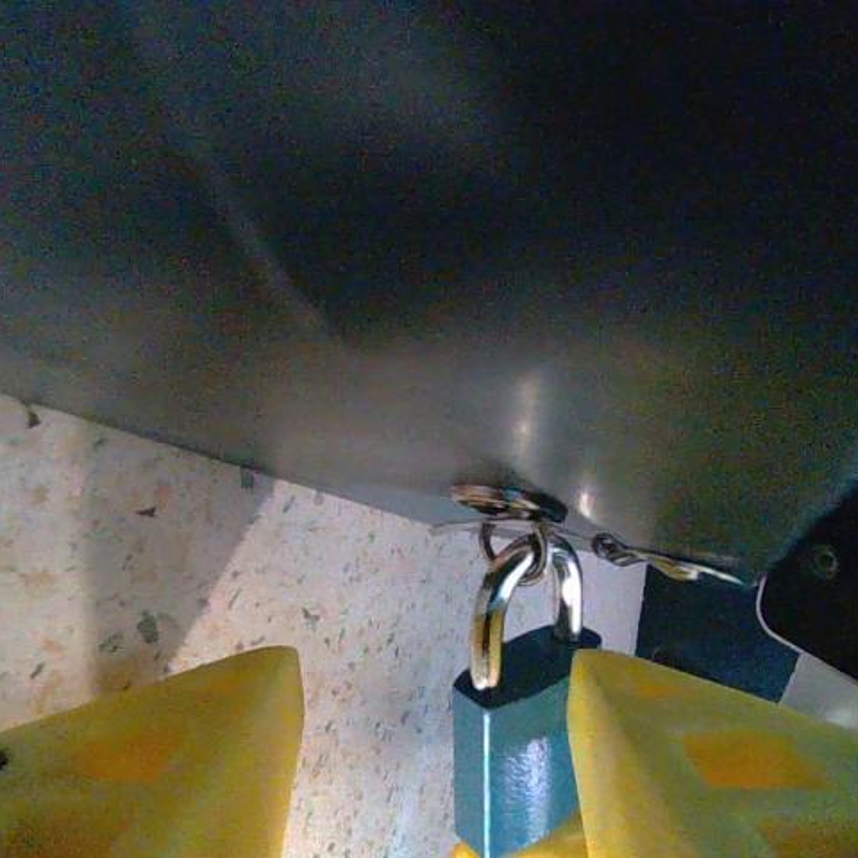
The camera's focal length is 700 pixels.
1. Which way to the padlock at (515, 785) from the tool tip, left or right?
right
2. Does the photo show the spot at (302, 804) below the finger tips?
yes
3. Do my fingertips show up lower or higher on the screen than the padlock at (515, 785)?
higher
